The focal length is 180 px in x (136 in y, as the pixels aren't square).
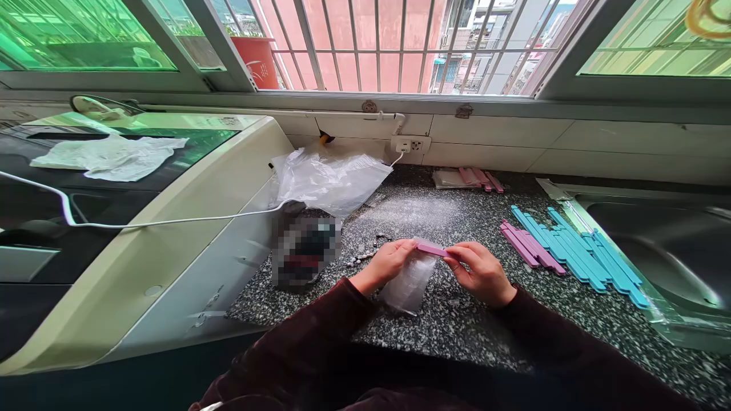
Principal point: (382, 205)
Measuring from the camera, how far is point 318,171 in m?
0.44

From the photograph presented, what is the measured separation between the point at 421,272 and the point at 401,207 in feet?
0.75

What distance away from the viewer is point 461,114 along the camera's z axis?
0.45m

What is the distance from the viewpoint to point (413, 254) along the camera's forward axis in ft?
0.99

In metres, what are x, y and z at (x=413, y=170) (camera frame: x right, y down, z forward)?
(0.104, -0.155, 0.596)

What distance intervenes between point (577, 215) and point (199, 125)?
0.90 meters

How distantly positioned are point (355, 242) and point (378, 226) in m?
0.07

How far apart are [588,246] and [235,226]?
0.71m

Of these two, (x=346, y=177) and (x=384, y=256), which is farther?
(x=346, y=177)

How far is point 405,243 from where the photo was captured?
289mm

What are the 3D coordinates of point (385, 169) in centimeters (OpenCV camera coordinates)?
(0.8, -12.7, 47.2)

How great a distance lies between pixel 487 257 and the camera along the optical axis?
25.9cm

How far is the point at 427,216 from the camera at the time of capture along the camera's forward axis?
1.460 feet

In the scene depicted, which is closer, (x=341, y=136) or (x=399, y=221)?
(x=399, y=221)

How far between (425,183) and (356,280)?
40.0cm

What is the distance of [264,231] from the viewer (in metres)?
0.43

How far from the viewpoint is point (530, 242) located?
14.88 inches

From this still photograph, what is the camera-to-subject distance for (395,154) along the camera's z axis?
53.7cm

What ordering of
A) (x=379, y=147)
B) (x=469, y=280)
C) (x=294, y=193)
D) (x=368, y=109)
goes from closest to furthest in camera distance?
1. (x=469, y=280)
2. (x=294, y=193)
3. (x=368, y=109)
4. (x=379, y=147)

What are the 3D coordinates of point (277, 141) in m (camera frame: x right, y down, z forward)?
(-0.256, -0.207, 0.440)

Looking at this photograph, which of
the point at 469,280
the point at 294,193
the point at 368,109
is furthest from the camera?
the point at 368,109

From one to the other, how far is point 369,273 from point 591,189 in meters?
0.68
